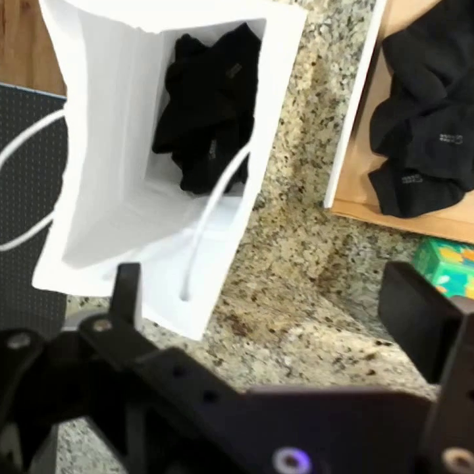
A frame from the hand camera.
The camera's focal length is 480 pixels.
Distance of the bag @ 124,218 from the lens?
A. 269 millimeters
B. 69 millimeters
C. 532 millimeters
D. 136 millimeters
C.
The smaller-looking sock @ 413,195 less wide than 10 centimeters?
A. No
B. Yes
B.
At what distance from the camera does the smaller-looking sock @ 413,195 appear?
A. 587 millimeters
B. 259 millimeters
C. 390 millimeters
A.
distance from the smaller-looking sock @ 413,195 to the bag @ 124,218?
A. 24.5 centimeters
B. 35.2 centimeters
B.
